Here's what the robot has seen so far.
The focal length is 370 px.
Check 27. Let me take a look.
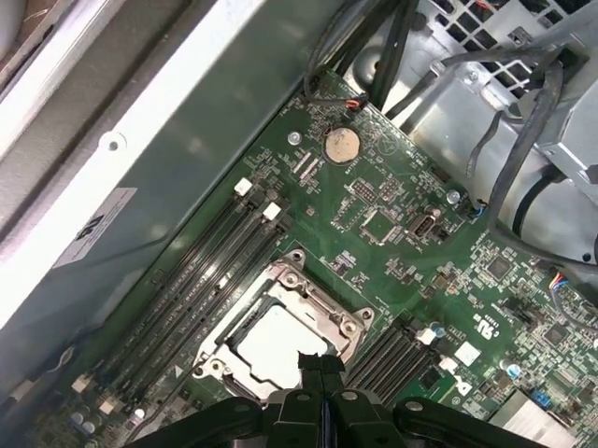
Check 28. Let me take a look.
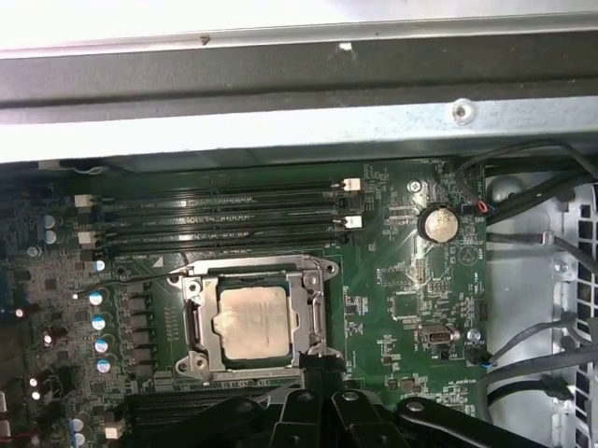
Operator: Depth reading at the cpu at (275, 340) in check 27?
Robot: About 22 cm.
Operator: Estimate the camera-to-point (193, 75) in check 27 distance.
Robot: Maybe 7 cm.
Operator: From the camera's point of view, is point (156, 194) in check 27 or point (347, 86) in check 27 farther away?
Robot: Probably point (347, 86) in check 27.
